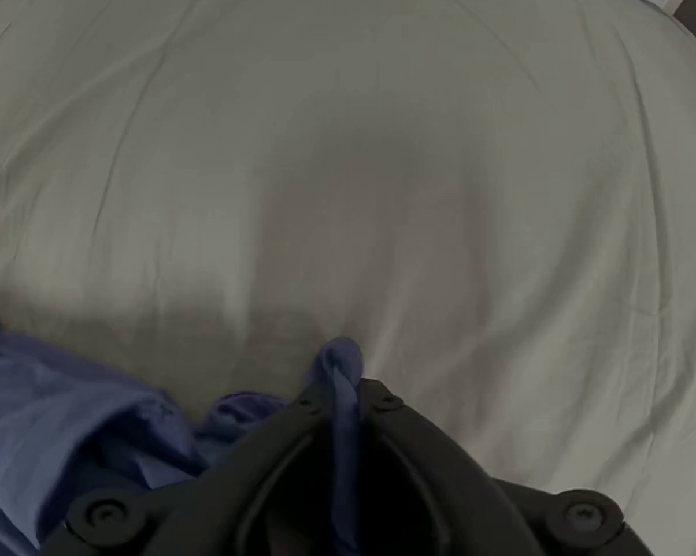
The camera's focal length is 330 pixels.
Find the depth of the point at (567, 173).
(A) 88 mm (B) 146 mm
B
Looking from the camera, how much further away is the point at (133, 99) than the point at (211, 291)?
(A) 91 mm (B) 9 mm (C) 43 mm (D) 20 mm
D
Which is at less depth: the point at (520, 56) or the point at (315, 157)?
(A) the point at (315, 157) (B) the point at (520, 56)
A
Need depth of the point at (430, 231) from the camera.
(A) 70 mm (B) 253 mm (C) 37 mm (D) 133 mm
D
